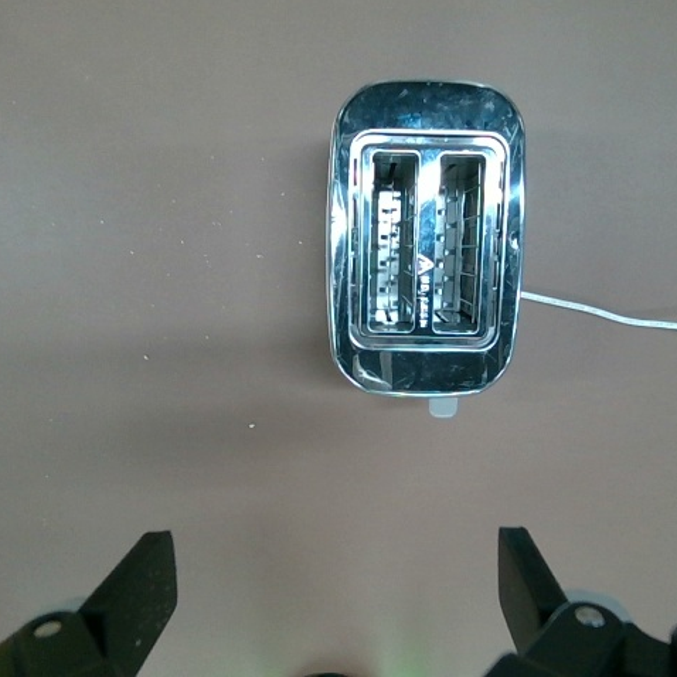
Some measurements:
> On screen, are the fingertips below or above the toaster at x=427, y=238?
Below
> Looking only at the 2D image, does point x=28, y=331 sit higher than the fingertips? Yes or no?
Yes
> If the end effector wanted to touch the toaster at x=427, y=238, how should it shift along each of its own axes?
0.056m right / 0.107m up / 0.280m forward
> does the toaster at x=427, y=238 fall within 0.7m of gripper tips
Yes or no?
Yes
